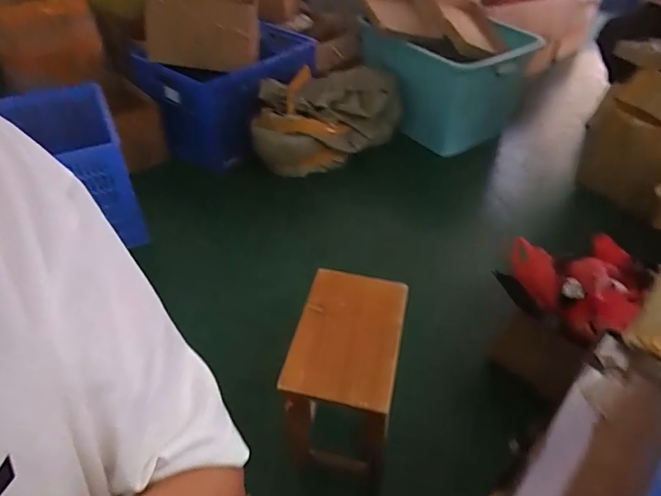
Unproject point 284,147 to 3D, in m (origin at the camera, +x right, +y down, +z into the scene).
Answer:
(-0.171, -0.376, 1.729)

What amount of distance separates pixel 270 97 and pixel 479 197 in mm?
871

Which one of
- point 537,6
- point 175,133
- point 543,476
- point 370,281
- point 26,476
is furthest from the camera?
point 537,6

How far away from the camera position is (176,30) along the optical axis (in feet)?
5.341

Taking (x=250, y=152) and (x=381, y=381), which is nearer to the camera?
(x=381, y=381)

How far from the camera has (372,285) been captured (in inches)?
40.02

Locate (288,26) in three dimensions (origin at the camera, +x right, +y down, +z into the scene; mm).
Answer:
(-182, -960, 2006)

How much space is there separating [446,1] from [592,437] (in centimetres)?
230.3

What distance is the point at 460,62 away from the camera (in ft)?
5.538

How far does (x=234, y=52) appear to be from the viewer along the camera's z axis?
5.306ft

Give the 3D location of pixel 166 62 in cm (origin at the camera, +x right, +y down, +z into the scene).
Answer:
(-59.4, -67.3, 167.4)

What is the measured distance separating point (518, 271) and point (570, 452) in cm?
75.1

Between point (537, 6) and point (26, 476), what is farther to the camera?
point (537, 6)

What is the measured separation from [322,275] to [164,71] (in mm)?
1123

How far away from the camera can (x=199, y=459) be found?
0.276m

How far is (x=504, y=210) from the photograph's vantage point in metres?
1.774

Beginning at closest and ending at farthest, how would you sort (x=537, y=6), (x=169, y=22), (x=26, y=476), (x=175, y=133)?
1. (x=26, y=476)
2. (x=169, y=22)
3. (x=175, y=133)
4. (x=537, y=6)

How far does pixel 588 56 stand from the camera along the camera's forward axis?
6.895 feet

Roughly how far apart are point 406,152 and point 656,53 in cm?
85.3

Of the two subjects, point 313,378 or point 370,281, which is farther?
point 370,281

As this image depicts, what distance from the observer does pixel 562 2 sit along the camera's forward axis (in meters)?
2.275

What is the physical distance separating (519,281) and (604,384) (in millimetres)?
697

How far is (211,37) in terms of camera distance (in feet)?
5.207
